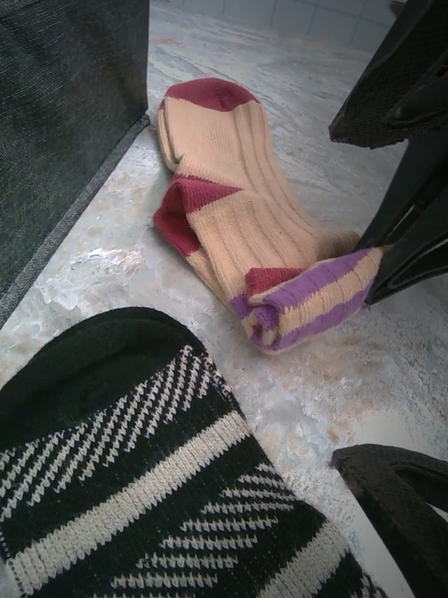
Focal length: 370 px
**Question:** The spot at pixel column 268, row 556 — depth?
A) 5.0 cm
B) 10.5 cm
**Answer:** B

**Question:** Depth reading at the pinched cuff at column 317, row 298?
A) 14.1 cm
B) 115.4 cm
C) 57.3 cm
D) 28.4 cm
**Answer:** A

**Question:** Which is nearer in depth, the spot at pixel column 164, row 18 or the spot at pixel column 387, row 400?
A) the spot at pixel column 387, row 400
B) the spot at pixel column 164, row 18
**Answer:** A

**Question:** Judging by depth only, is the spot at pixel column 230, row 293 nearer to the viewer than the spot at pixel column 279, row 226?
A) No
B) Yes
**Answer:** B

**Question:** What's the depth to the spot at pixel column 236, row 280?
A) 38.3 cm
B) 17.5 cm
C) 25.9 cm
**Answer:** B

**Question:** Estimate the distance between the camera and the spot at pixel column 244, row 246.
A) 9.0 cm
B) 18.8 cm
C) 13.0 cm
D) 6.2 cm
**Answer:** B

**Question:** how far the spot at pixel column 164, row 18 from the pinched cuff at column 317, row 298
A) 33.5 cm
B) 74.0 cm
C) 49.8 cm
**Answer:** C

